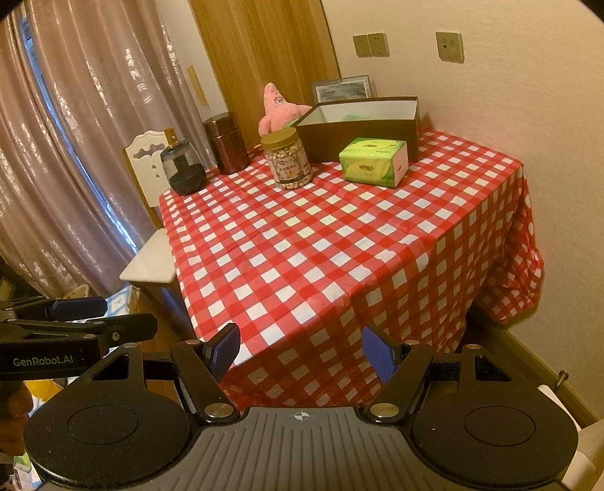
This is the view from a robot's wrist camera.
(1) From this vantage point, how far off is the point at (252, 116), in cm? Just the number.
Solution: 95.3
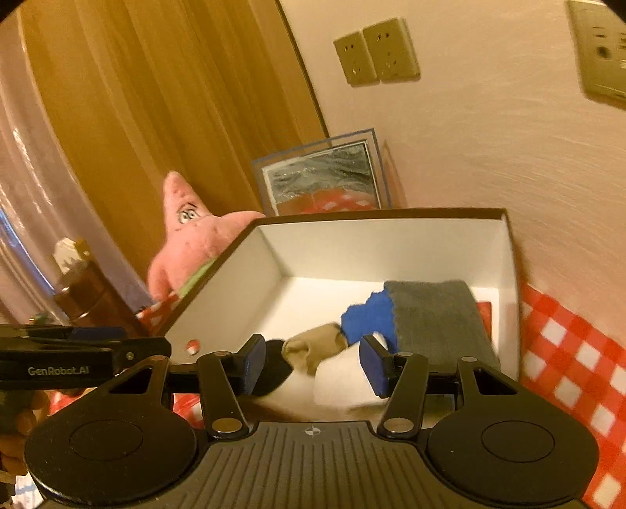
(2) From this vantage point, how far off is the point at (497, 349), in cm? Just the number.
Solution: 25.9
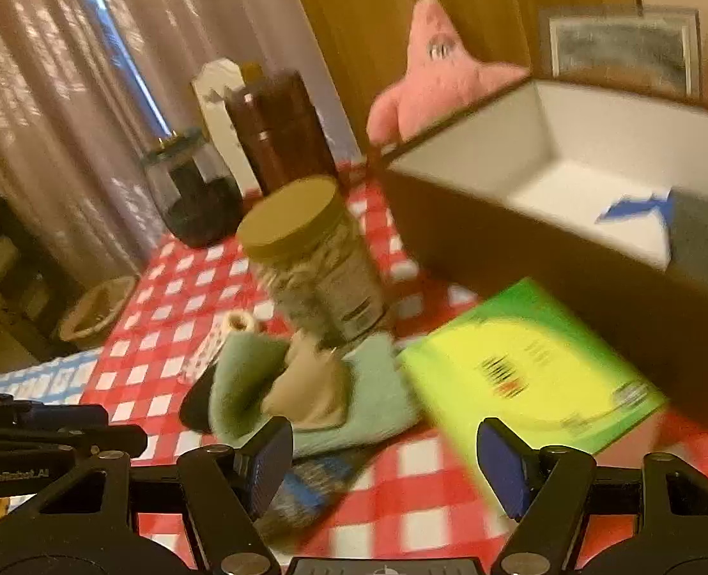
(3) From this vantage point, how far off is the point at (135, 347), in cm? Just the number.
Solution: 56.6
